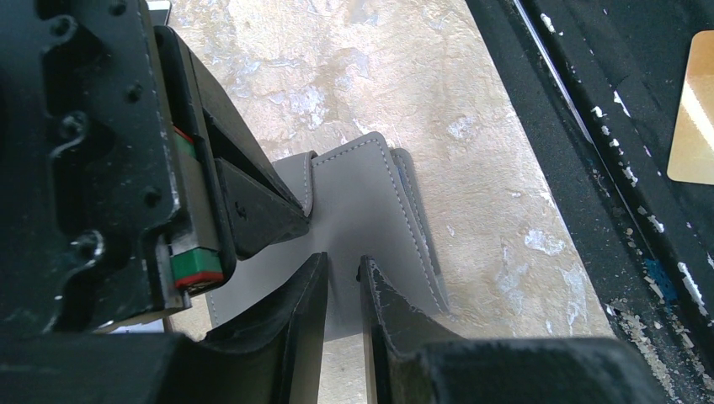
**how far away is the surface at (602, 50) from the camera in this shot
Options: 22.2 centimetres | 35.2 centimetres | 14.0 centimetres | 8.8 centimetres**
14.0 centimetres

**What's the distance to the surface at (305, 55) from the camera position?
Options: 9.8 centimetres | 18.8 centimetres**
18.8 centimetres

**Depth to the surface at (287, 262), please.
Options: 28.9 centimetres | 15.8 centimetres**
15.8 centimetres

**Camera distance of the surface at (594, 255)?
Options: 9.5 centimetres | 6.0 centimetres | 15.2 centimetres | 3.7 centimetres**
15.2 centimetres

